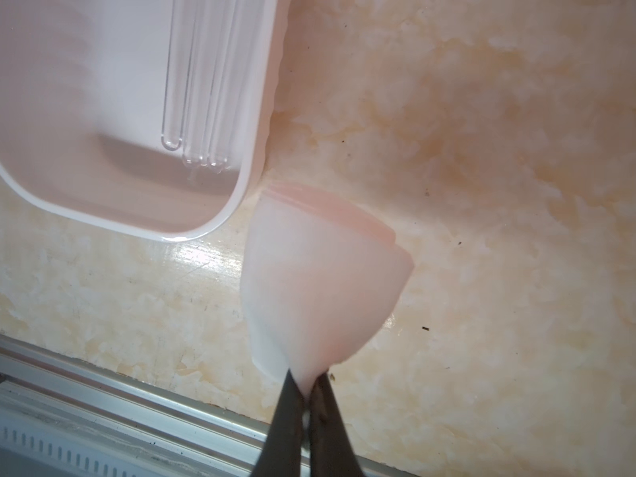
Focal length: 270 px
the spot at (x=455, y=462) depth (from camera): 242 millimeters
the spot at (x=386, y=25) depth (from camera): 171 millimeters
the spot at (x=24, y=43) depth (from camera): 147 millimeters
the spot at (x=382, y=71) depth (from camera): 177 millimeters
